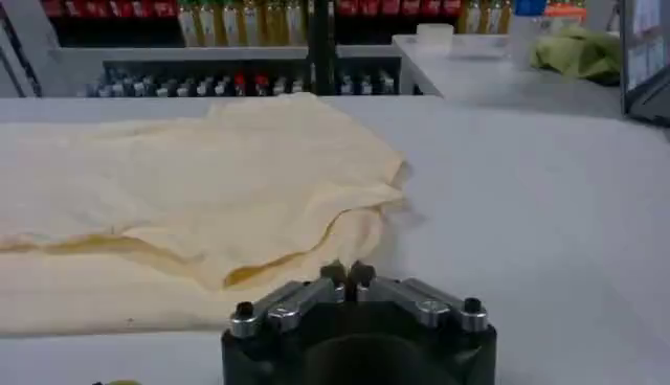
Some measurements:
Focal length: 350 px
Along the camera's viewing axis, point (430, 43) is 0.936 meters out.
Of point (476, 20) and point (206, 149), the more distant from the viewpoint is point (476, 20).
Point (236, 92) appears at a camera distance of 1.322 meters.
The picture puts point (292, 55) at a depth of 1.227 meters.
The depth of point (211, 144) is 0.410 meters.
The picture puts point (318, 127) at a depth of 0.452 meters.
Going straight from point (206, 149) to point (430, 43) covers 0.762 meters.
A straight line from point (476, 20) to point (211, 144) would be 1.161 meters long.
